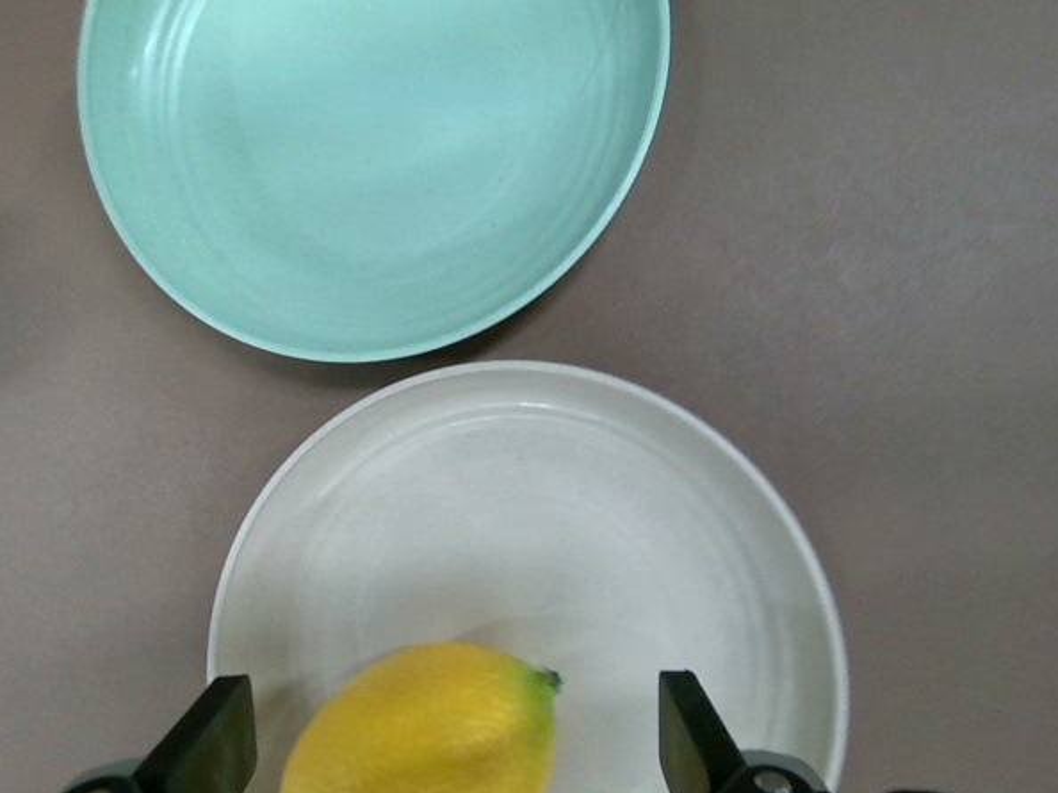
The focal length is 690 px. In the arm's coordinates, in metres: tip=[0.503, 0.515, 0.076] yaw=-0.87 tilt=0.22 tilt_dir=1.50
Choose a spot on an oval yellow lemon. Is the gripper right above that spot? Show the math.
Oval yellow lemon: at (424, 758)
Where the gripper would land: (484, 641)
Gap right in the picture ≈ -0.012 m
Gap up in the picture ≈ -0.023 m
Picture right, in the arm's axes = (cos(yaw), sin(yaw)) = (cos(-0.87), sin(-0.87)) = (0.645, -0.764)
Picture up, in the arm's axes = (-sin(yaw), cos(yaw)) = (0.764, 0.645)
Move = gap right * picture right + gap up * picture up = -0.012 * (0.645, -0.764) + (-0.023) * (0.764, 0.645) = (-0.025, -0.006) m
New position = tip + move = (0.503, 0.515) + (-0.025, -0.006) = (0.478, 0.509) m
Distance to move = sqrt((-0.025)^2 + (-0.006)^2) = 0.026 m
Lined up (within 0.02 m)? 0.026 >= 0.02, so no
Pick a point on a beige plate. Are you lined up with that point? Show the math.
Beige plate: at (535, 501)
Where the gripper would land: (484, 641)
Gap right in the picture ≈ 0.012 m
Gap up in the picture ≈ 0.039 m
Picture right, in the arm's axes = (cos(yaw), sin(yaw)) = (cos(-0.87), sin(-0.87)) = (0.645, -0.764)
Picture up, in the arm's axes = (-sin(yaw), cos(yaw)) = (0.764, 0.645)
Move = gap right * picture right + gap up * picture up = 0.012 * (0.645, -0.764) + 0.039 * (0.764, 0.645) = (0.038, 0.016) m
New position = tip + move = (0.503, 0.515) + (0.038, 0.016) = (0.541, 0.531) m
Distance to move = sqrt(0.038^2 + 0.016^2) = 0.041 m
Lined up (within 0.02 m)? 0.041 >= 0.02, so no
